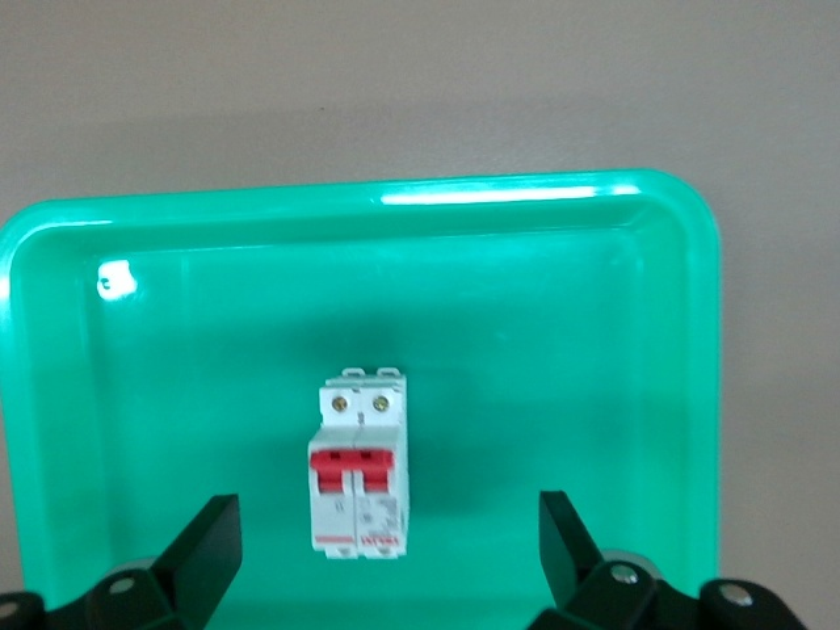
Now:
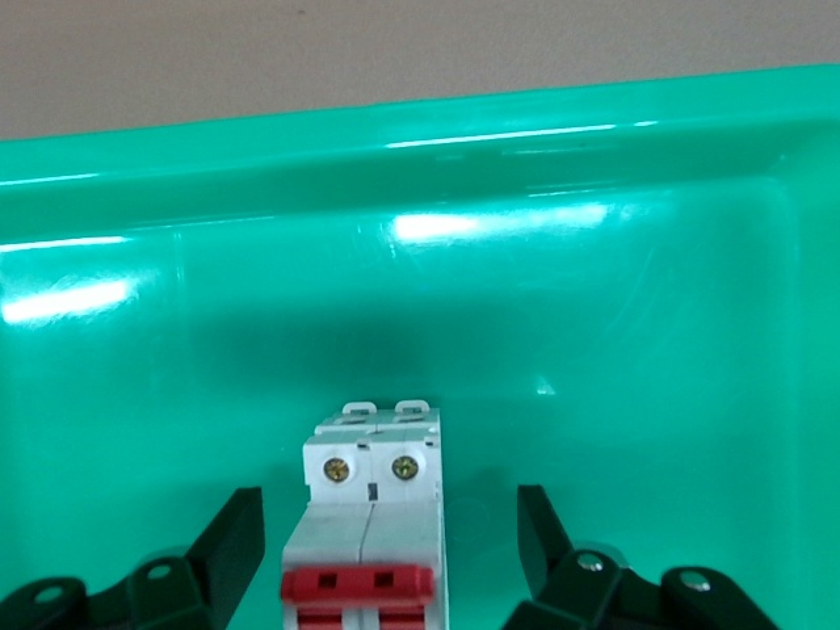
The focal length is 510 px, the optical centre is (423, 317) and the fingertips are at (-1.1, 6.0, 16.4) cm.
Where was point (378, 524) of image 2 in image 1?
[364, 433]
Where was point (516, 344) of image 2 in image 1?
[458, 332]
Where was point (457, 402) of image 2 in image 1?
[419, 370]
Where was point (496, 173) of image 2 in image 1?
[446, 223]
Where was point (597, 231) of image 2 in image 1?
[513, 260]
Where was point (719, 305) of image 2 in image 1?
[591, 310]
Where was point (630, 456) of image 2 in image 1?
[534, 408]
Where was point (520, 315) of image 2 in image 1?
[461, 313]
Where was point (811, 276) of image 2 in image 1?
[648, 293]
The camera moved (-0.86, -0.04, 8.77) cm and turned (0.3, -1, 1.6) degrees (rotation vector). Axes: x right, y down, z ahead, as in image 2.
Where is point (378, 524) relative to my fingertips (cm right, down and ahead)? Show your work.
In image 1: (364, 433)
Lens distortion: small
Corrected for the turn = (364, 433) rotated by (-0.3, 1, -1.6) degrees = (376, 437)
Disparity in y = 437 - 524 = -87 px
Pixels from centre = 437 - 317 = 120 px
Depth = (focal length * move down - pixels from centre * move ahead) / disparity = (510 * (-0.04) - 120 * 8.77) / (-87) = (-20.4 - 1052.4) / (-87) = -1072.8 / (-87) = 12.3 cm
Right of the camera = (x - centre x) * depth / focal length = (378 - 423) * 12.3 / 510 = -1.1 cm
Down from the camera = (y - centre y) * depth / focal length = (524 - 317) * 12.3 / 510 = 5.0 cm
From the fingertips = (right, down, depth) - fingertips = (-1.1, 5.0, 12.3) - (-1.1, 6.0, 16.4) = (0.0, -1.0, -4.1) cm
Between the fingers? maybe
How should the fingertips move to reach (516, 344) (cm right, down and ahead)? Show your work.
In image 1: (458, 332)
Lens distortion: small
Corrected for the turn = (458, 332) rotated by (-0.3, 1, -1.6) degrees = (467, 334)
Disparity in x = 467 - 516 = -49 px
Pixels from centre = 467 - 423 = 44 px
Depth = (focal length * move right - pixels from centre * move ahead) / disparity = (510 * (-0.86) - 44 * 8.77) / (-49) = (-438.6 - 385.88) / (-49) = -824.48 / (-49) = 16.8 cm
Right of the camera = (x - centre x) * depth / focal length = (516 - 423) * 16.8 / 510 = 3.1 cm
Down from the camera = (y - centre y) * depth / focal length = (344 - 317) * 16.8 / 510 = 0.9 cm
From the fingertips = (right, down, depth) - fingertips = (3.1, 0.9, 16.8) - (-1.1, 6.0, 16.4) = (4.2, -5.1, 0.4) cm
Between the fingers? no
